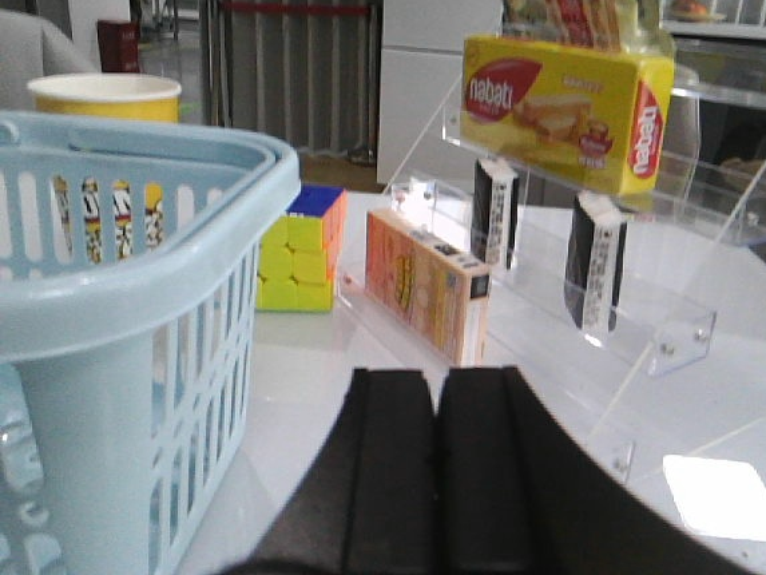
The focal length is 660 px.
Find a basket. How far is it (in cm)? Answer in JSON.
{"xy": [126, 341], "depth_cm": 21.4}
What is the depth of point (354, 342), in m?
0.542
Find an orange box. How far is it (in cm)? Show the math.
Pixel: (575, 112)
Edge pixels: (556, 173), (571, 47)
Span in the image = √((571 - 556)² + (173 - 47)²) = 127 px
Physical span ≈ 9.3 cm
Distance from the camera = focal length · physical span / span in the image = 660 · 9.3 / 127 = 48.3 cm
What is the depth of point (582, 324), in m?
0.423
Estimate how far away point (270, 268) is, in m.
0.567
